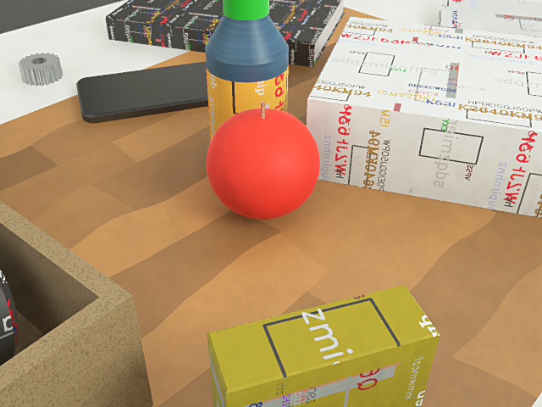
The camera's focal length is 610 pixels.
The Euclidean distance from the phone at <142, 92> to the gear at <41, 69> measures 4.0 inches.
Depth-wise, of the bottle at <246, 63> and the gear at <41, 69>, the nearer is the bottle.
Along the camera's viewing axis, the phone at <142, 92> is 20.7 inches out.
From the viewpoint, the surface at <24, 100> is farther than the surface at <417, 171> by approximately 4.7 inches.
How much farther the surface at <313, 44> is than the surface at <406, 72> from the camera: 5.5 inches.
